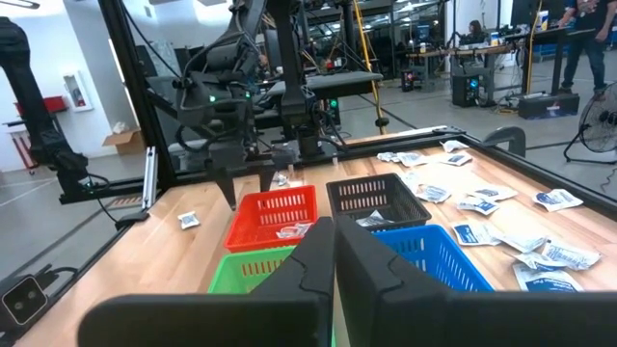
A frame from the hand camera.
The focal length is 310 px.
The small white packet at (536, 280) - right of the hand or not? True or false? true
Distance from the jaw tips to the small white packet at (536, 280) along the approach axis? Around 159 millimeters to go.
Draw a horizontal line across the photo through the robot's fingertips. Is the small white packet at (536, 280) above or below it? The small white packet at (536, 280) appears below the robot's fingertips in the photo.
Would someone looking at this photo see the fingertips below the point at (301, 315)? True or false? False.
